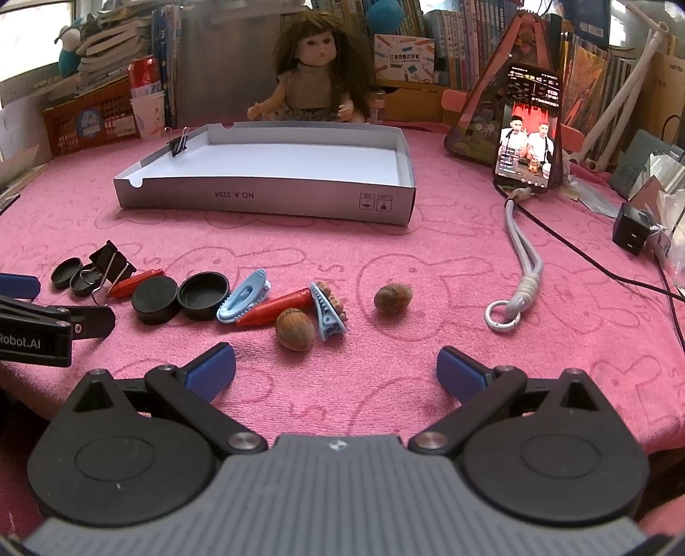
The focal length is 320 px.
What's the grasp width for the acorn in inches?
In reality, the acorn is 0.9 inches wide.
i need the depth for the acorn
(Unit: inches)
The estimated depth of the acorn from the camera is 6.2 inches.
